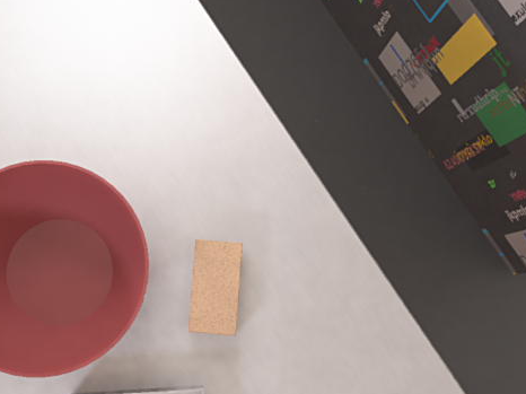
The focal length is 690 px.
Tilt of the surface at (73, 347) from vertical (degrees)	31
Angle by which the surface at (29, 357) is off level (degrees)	66
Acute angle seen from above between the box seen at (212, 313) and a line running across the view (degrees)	86
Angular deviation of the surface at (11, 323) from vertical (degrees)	38
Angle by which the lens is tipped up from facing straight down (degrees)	11
